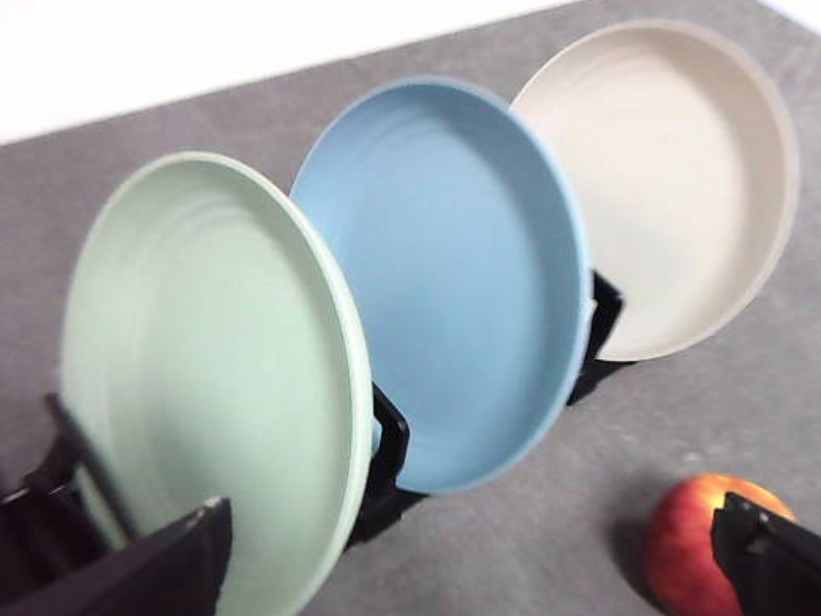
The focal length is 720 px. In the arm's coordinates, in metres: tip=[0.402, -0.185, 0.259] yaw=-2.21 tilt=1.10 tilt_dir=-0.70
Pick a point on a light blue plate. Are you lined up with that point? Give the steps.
Light blue plate: pixel (442, 208)
Spot straight below the gripper: below the picture
Gap right in the picture ≈ -0.005 m
Gap up in the picture ≈ 0.236 m
Picture right, in the arm's axes = (cos(yaw), sin(yaw)) = (cos(-2.21), sin(-2.21)) = (-0.597, -0.803)
Picture up, in the arm's axes = (-sin(yaw), cos(yaw)) = (0.803, -0.597)
Move = gap right × picture right + gap up × picture up = -0.005 × (-0.597, -0.803) + 0.236 × (0.803, -0.597) = (0.192, -0.137) m
New position = tip + move = (0.402, -0.185) + (0.192, -0.137) = (0.594, -0.322) m
Length of the move = √(0.192² + (-0.137)²) = 0.236 m
Lined up (within 0.02 m)? 0.236 ≥ 0.02, so no
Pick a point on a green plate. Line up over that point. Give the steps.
Green plate: pixel (217, 366)
Spot straight below the gripper: below the picture
Gap right in the picture ≈ -0.098 m
Gap up in the picture ≈ 0.143 m
Picture right, in the arm's axes = (cos(yaw), sin(yaw)) = (cos(-2.21), sin(-2.21)) = (-0.597, -0.803)
Picture up, in the arm's axes = (-sin(yaw), cos(yaw)) = (0.803, -0.597)
Move = gap right × picture right + gap up × picture up = -0.098 × (-0.597, -0.803) + 0.143 × (0.803, -0.597) = (0.173, -0.007) m
New position = tip + move = (0.402, -0.185) + (0.173, -0.007) = (0.575, -0.192) m
Length of the move = √(0.173² + (-0.007)²) = 0.173 m
Lined up before the move (within 0.02 m)? 0.173 ≥ 0.02, so no
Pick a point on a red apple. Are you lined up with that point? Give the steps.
Red apple: pixel (684, 575)
Spot straight below the gripper: below the picture
Gap right in the picture ≈ 0.119 m
Gap up in the picture ≈ 0.087 m
Picture right, in the arm's axes = (cos(yaw), sin(yaw)) = (cos(-2.21), sin(-2.21)) = (-0.597, -0.803)
Picture up, in the arm's axes = (-sin(yaw), cos(yaw)) = (0.803, -0.597)
Move = gap right × picture right + gap up × picture up = 0.119 × (-0.597, -0.803) + 0.087 × (0.803, -0.597) = (-0.001, -0.147) m
New position = tip + move = (0.402, -0.185) + (-0.001, -0.147) = (0.401, -0.332) m
Length of the move = √((-0.001)² + (-0.147)²) = 0.147 m
Lined up (within 0.02 m)? 0.147 ≥ 0.02, so no
